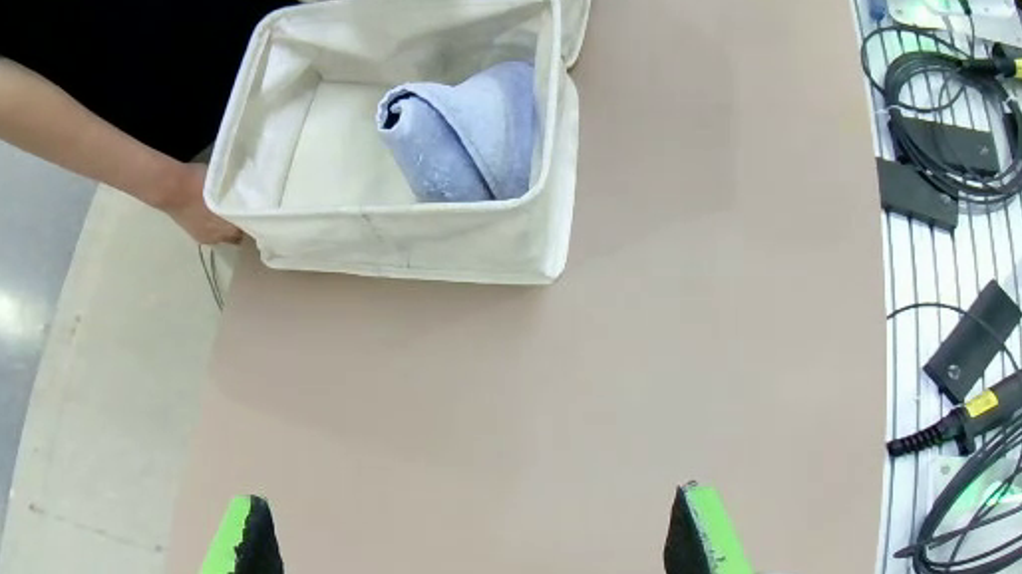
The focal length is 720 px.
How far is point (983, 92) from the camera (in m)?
0.744
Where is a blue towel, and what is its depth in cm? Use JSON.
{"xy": [460, 140], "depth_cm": 49.9}
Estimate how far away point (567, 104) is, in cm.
63.7
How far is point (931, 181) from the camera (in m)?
0.712
